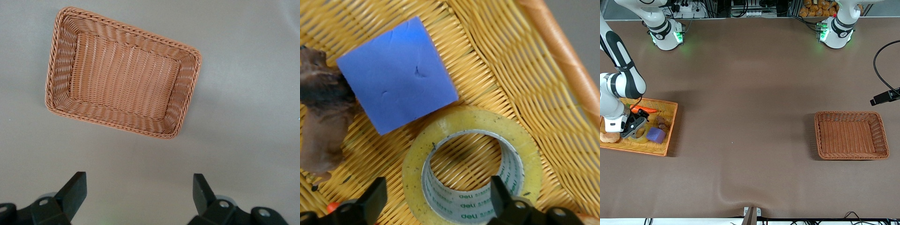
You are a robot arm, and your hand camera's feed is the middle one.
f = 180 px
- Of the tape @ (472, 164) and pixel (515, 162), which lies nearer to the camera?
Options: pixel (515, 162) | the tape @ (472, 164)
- pixel (515, 162)
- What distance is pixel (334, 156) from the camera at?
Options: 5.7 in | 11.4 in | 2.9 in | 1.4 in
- 5.7 in
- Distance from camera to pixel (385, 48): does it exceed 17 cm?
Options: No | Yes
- No
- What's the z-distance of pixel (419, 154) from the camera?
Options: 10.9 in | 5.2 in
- 5.2 in
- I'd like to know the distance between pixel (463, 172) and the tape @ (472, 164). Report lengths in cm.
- 1.2 cm
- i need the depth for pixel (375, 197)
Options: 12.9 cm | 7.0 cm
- 12.9 cm
